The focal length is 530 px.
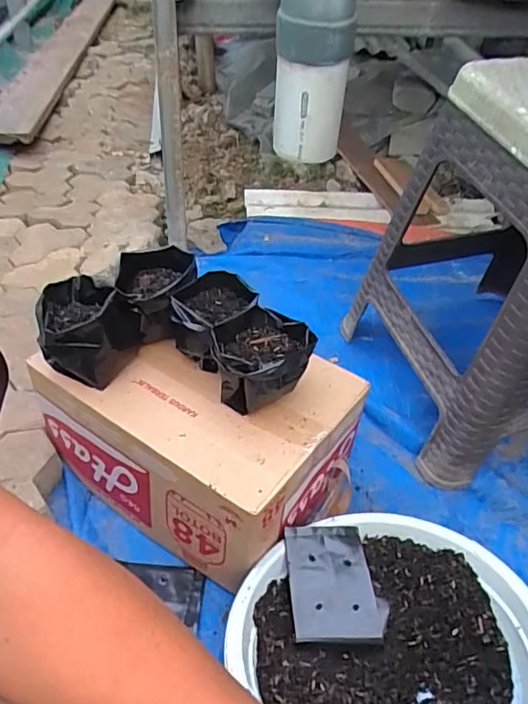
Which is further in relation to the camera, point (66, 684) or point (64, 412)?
point (64, 412)

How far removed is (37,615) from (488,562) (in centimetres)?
52.0

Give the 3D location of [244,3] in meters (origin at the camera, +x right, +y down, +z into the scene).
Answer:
(-0.034, -0.624, 0.956)

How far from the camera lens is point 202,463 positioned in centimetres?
56.9

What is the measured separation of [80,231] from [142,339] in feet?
2.159

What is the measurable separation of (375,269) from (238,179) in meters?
0.849

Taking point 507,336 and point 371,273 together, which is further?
point 371,273

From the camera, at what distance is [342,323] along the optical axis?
0.971 m

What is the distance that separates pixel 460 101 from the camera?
0.613 metres

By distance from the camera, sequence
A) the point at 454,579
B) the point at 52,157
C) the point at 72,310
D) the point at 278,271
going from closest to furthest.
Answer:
the point at 454,579 → the point at 72,310 → the point at 278,271 → the point at 52,157

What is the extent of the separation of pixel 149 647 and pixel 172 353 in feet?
1.634

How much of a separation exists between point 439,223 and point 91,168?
3.263ft

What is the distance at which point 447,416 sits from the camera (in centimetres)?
72.1

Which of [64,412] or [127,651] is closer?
[127,651]

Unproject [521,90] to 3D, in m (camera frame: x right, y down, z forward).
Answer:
(0.280, -0.284, 0.579)

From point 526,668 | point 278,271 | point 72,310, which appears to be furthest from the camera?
point 278,271

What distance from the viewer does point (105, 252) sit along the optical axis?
3.817ft

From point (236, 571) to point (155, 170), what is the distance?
1.246 m

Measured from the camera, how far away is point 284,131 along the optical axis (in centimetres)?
87.2

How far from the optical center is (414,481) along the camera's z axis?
2.619 ft

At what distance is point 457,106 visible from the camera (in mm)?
621

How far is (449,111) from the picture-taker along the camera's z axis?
64.7 centimetres

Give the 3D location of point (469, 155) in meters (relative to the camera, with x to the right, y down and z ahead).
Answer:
(0.238, -0.227, 0.618)
